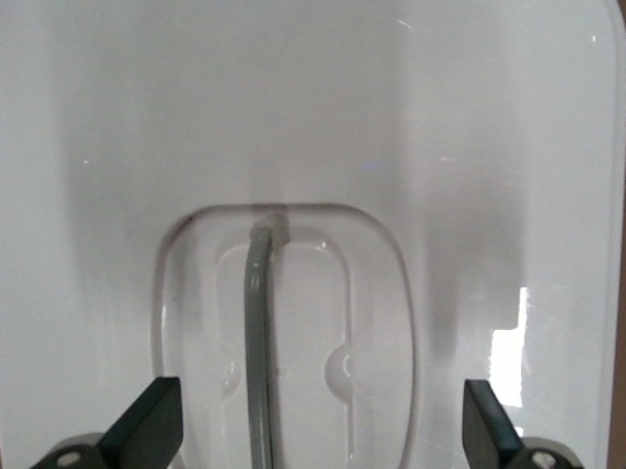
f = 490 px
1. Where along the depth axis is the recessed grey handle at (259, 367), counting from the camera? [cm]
17.8 centimetres
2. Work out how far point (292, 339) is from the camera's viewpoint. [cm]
17.8 centimetres
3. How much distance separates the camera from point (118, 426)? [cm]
12.6 centimetres
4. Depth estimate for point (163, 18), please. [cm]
16.2 centimetres
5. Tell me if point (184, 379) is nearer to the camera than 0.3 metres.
Yes
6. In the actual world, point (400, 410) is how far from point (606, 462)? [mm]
76 millimetres
